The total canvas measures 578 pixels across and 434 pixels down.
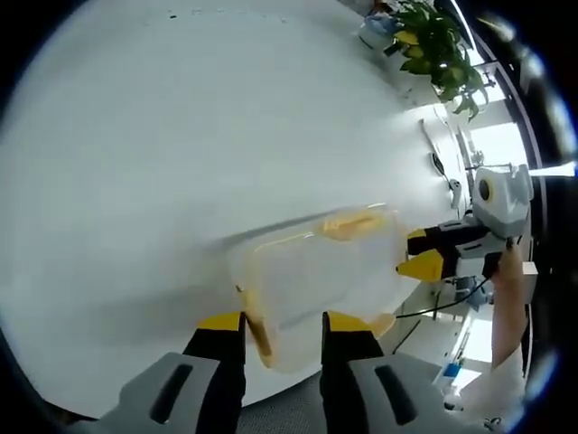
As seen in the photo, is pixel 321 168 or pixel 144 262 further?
pixel 321 168

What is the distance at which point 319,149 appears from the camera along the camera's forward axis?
21.7cm

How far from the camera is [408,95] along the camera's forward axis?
366mm

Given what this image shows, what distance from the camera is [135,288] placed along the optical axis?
0.398ft

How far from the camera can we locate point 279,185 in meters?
0.191

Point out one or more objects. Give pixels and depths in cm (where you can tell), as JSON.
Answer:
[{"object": "potted plant", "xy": [438, 45]}, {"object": "white table", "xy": [181, 136], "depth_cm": 14.5}, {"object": "clear plastic food container", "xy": [316, 271]}, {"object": "yellow latch", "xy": [354, 223]}]

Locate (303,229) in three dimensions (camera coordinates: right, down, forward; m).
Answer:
(0.018, 0.006, 0.202)

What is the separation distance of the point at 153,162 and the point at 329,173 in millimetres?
193

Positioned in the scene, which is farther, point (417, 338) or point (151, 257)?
point (417, 338)

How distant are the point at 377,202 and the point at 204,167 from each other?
9.43 inches

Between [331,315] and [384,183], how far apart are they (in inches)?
9.96

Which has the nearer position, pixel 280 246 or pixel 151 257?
pixel 151 257

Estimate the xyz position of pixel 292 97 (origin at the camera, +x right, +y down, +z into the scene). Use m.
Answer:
(0.007, -0.160, 0.203)

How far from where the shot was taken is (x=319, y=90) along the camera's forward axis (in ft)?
0.742

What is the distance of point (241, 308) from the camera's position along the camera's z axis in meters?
0.167

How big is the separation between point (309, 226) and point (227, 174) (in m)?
0.101

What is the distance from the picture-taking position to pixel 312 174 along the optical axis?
0.211 m

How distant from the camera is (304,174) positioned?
0.206 metres
